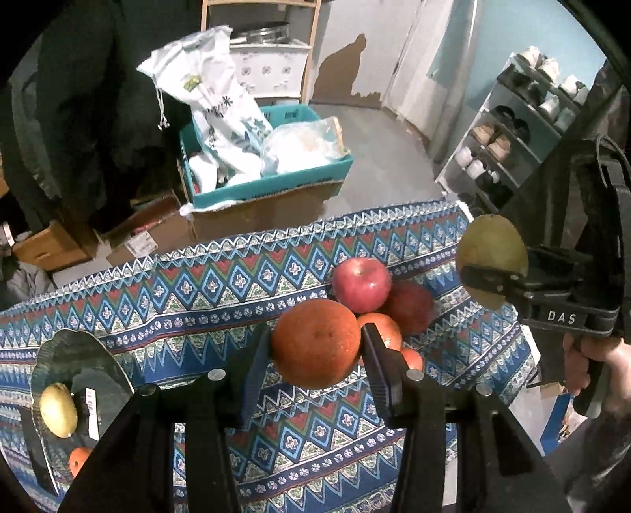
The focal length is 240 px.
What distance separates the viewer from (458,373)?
0.972 ft

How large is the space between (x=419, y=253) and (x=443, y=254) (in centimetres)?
5.6

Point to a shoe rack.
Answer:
[512,129]

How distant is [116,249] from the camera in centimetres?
48.8

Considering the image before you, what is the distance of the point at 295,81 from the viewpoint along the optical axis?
527mm

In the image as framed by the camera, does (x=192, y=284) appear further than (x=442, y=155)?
No

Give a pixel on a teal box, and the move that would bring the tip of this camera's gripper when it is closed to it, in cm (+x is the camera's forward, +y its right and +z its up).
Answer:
(272, 180), offset (30.1, -7.8, 19.5)

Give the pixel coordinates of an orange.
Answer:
(79,460)

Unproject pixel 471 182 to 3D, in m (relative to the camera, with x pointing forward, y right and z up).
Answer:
(0.987, 0.800, 0.421)

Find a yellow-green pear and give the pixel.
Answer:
[58,410]

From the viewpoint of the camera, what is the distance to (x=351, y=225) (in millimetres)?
362

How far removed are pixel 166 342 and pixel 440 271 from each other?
1.401 ft

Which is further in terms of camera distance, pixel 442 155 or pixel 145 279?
pixel 442 155

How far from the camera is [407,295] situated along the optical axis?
0.288 metres

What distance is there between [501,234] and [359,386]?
0.235m

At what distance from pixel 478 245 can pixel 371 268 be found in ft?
0.467

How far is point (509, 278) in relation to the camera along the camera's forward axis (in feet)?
0.419

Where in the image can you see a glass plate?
(75,364)

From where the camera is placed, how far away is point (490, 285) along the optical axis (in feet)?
0.461

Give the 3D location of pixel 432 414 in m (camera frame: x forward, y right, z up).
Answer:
(0.056, 0.035, -0.044)

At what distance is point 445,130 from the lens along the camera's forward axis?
3.684ft

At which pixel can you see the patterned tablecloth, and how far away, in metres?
(197, 291), 0.272 metres

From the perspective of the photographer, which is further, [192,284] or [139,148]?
[139,148]
